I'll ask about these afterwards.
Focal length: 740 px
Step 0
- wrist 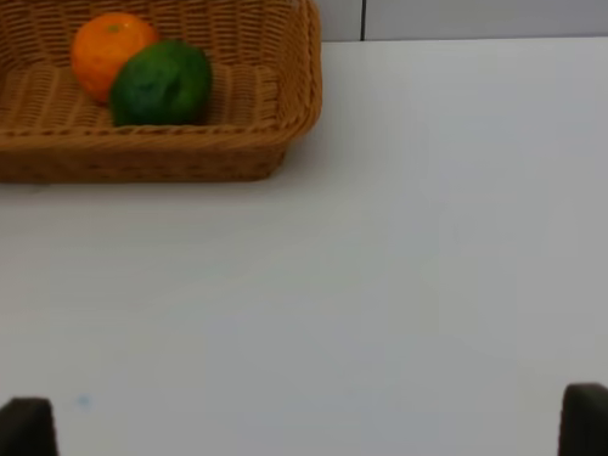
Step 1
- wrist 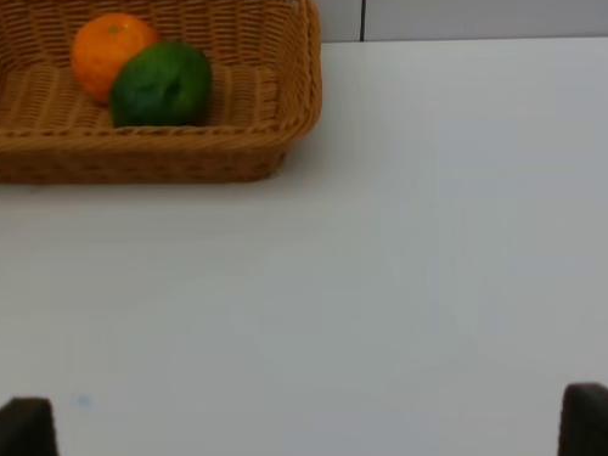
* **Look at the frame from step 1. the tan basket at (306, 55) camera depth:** 56.7cm.
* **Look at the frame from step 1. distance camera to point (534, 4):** 65.9cm.
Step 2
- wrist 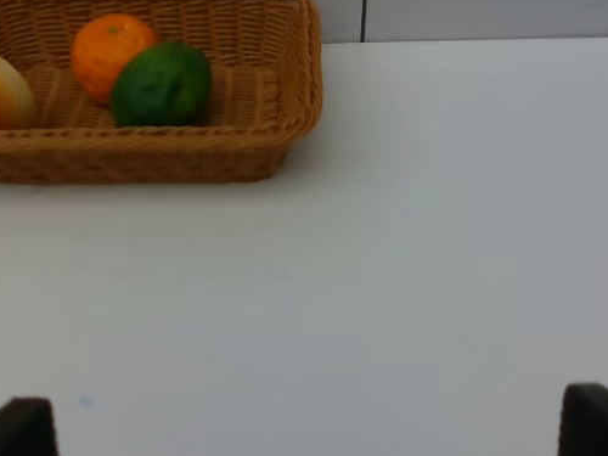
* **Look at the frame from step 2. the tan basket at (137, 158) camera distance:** 51.7cm.
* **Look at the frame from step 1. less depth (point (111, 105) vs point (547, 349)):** Point (547, 349).
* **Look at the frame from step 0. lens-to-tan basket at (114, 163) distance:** 52.3cm.
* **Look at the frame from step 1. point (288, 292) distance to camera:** 48.0cm.
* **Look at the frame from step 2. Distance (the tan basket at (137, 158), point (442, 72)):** 28.2cm.
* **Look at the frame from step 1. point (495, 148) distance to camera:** 57.6cm.
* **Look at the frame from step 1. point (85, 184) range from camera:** 55.3cm.
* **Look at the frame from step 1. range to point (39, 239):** 51.5cm.
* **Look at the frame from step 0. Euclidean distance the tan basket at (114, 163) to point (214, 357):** 16.7cm.
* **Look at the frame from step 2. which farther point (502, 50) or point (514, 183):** Point (502, 50).
